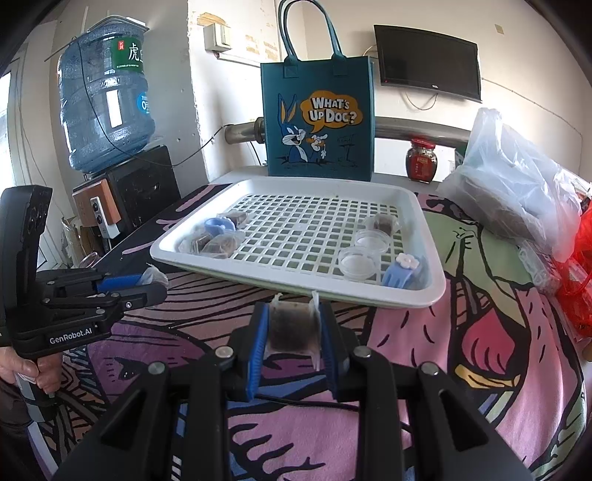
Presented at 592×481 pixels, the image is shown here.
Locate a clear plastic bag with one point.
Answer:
(518, 185)

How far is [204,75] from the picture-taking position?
44.7cm

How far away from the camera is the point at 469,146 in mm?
305

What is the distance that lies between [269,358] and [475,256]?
0.276 m

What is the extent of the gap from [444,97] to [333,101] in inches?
52.07

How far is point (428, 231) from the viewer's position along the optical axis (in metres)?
0.223

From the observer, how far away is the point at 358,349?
7.8cm

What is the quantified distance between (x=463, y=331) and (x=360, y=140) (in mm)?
426

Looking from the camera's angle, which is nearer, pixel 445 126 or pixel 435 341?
pixel 435 341

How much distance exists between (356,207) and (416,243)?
0.420 feet

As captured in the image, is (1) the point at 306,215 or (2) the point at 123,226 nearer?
(1) the point at 306,215

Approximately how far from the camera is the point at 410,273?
6.91 inches

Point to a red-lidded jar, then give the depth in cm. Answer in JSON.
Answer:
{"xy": [421, 160], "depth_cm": 44.2}

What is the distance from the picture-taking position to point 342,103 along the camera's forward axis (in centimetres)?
41.4

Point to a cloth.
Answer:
(481,333)

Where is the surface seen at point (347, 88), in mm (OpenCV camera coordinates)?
(118, -345, 389)

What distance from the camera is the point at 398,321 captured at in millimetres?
174

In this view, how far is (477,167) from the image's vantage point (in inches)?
12.28

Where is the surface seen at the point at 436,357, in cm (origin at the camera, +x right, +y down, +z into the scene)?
(11.2, 8.4, 13.8)

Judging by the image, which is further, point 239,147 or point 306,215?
point 239,147
